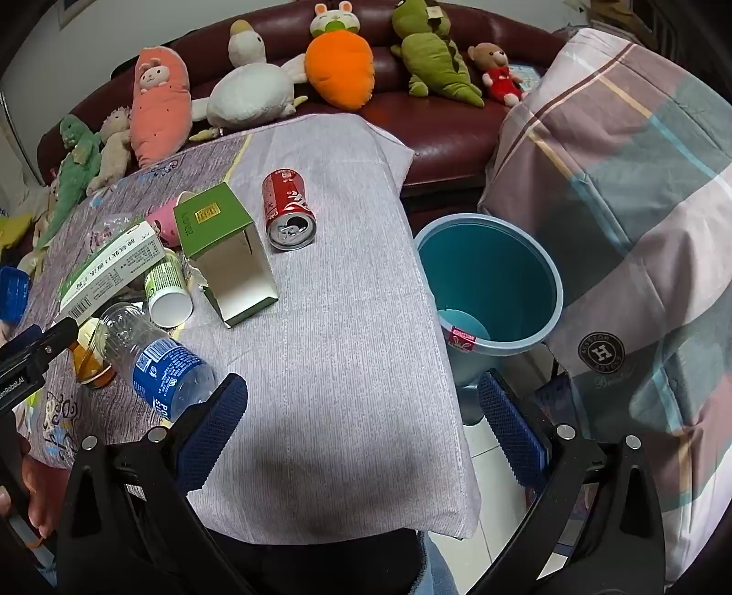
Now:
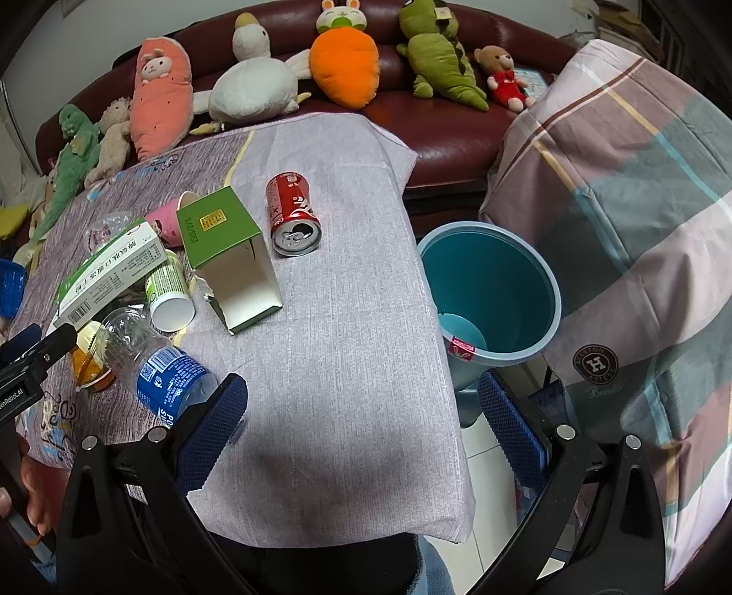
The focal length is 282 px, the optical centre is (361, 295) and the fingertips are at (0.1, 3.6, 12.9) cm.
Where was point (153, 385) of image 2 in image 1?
[148, 375]
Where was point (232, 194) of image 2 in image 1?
[227, 190]
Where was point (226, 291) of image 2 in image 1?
[222, 285]
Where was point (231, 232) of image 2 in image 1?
[225, 224]
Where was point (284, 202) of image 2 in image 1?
[279, 197]
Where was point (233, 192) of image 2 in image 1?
[228, 189]
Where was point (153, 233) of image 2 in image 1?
[152, 231]
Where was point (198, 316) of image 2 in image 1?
[196, 310]
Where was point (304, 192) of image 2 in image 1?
[298, 187]
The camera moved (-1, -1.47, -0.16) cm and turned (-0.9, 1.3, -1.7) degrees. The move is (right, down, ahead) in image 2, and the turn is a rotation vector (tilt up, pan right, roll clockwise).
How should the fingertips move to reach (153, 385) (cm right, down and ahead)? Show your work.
Same point in image 1: (148, 375)
Lens distortion: too large to triangulate
Depth ≈ 16.3 cm
Right of the camera ≈ -15.9 cm
Down from the camera ≈ 6.9 cm
Offset = (right, down, depth) − fingertips = (-15.9, 6.9, 16.3) − (0.1, 3.6, 12.9) = (-16.0, 3.3, 3.4) cm
Is that point where the fingertips would close? no
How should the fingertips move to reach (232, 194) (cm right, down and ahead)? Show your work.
Same point in image 1: (227, 190)
Lens distortion: too large to triangulate
Depth ≈ 22.7 cm
Right of the camera ≈ -11.8 cm
Down from the camera ≈ -9.3 cm
Offset = (right, down, depth) − fingertips = (-11.8, -9.3, 22.7) − (0.1, 3.6, 12.9) = (-11.9, -12.9, 9.8) cm
Is that point where the fingertips would close? no
